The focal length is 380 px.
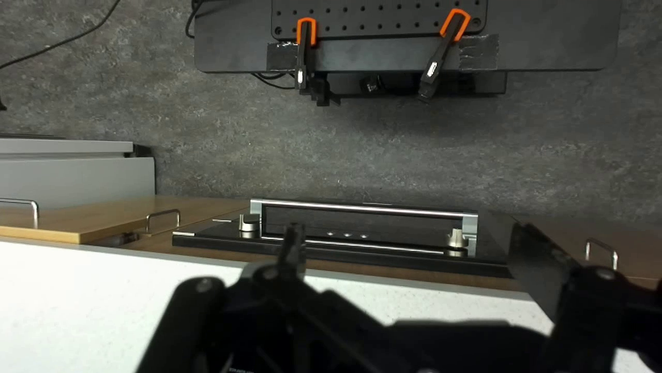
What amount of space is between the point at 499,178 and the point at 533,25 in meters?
0.800

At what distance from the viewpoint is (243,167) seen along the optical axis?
4.882 ft

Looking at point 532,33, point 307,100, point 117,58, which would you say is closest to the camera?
point 532,33

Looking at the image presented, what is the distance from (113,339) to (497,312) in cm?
51.6

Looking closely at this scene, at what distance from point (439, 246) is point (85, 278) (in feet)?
1.762

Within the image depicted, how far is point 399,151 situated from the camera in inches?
51.68

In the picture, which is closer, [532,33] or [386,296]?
[386,296]

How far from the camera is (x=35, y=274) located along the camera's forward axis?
565mm

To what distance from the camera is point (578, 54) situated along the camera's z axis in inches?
19.17

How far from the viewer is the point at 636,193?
1.130 m

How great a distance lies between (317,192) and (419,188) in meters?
0.371

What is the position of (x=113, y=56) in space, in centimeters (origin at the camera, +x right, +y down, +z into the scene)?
(-92.1, -55.2, 159.6)

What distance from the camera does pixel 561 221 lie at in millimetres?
1075

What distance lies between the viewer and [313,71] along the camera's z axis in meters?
0.591

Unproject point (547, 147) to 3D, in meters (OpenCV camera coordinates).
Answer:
(0.671, -0.124, 1.182)

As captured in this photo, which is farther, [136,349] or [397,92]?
[397,92]

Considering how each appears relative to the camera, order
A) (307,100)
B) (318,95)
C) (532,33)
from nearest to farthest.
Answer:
1. (532,33)
2. (318,95)
3. (307,100)

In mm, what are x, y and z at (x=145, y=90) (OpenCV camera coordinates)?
(-773, -403, 1574)

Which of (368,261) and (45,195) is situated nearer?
(368,261)

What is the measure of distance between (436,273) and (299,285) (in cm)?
47.1

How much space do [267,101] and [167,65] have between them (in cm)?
46.3

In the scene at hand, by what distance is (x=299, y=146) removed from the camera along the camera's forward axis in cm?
141.7

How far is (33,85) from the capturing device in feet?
5.576
